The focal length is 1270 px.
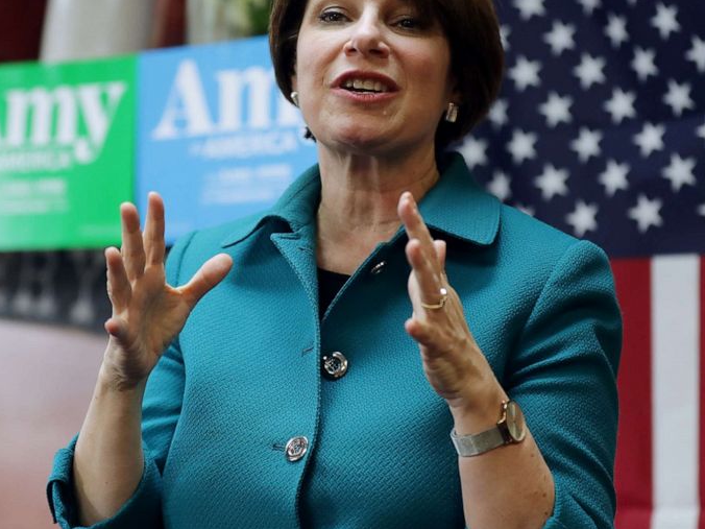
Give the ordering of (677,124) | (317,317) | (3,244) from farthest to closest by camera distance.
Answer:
(3,244) → (677,124) → (317,317)

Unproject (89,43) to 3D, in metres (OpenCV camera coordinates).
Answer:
(-0.61, -0.52, 2.95)

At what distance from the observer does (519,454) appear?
121 centimetres

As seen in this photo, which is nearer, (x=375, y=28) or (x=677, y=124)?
(x=375, y=28)

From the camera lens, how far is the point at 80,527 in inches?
56.0

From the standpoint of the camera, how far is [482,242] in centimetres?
146

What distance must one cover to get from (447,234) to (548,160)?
39.8 inches

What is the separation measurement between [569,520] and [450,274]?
34cm

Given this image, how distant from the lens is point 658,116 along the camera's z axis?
238 centimetres

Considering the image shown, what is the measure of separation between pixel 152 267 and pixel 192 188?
134 cm

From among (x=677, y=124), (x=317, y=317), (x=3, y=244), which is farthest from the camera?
(x=3, y=244)

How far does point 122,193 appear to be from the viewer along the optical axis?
2.77m

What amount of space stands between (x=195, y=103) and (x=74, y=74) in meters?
0.35

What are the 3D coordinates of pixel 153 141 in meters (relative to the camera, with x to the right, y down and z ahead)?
(-0.43, -0.27, 2.73)

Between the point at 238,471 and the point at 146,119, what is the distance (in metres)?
1.49

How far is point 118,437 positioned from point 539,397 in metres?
0.46

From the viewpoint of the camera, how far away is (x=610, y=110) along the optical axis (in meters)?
2.41

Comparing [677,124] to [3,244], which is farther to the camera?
[3,244]

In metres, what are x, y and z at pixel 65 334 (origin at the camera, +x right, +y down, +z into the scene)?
(-0.70, 0.17, 3.07)

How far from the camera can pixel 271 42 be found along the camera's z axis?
1.70m

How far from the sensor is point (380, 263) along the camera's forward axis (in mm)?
1470

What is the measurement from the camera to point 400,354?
1411mm

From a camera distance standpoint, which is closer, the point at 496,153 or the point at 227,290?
the point at 227,290
